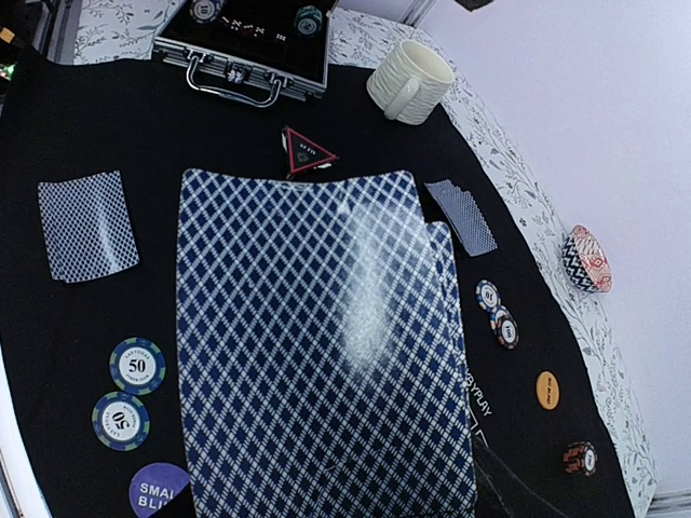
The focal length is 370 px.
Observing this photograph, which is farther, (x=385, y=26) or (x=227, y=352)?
(x=385, y=26)

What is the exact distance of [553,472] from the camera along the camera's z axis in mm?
336

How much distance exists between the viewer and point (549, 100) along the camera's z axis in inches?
22.17

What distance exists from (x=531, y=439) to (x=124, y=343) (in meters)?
0.41

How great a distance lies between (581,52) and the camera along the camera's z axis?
485 millimetres

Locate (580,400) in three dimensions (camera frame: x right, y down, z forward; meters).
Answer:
(0.320, 0.197, 0.408)

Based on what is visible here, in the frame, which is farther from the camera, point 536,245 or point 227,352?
point 536,245

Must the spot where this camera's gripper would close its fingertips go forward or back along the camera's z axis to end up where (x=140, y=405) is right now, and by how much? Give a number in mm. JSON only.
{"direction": "forward", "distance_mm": 107}

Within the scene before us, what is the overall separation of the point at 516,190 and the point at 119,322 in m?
0.58

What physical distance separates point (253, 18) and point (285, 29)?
4.9cm

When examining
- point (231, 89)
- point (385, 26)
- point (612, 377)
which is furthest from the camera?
point (385, 26)

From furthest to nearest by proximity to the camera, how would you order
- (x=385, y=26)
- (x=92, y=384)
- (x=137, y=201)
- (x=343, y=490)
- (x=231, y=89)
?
(x=385, y=26), (x=231, y=89), (x=137, y=201), (x=92, y=384), (x=343, y=490)

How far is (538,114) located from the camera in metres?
0.59

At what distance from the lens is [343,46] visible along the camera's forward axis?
1.692 feet

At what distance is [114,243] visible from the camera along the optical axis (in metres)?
0.23

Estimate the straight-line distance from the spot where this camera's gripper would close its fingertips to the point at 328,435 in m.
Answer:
0.03

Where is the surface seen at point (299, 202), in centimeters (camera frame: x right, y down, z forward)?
(-1.1, -1.3, 8.4)

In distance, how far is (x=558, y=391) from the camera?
395 mm

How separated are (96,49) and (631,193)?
31.03 inches

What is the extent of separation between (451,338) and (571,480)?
454 millimetres

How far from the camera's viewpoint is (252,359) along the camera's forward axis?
0.219ft

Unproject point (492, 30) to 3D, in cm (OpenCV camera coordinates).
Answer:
(29.5, -45.9, 60.8)

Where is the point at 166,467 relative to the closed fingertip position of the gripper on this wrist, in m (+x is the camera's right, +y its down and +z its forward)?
(-0.117, 0.083, 0.096)

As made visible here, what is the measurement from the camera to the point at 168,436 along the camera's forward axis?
7.94 inches

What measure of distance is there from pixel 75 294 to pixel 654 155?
2.450 feet

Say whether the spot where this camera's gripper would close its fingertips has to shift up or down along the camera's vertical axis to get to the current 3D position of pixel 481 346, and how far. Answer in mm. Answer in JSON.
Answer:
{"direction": "down", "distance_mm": 43}
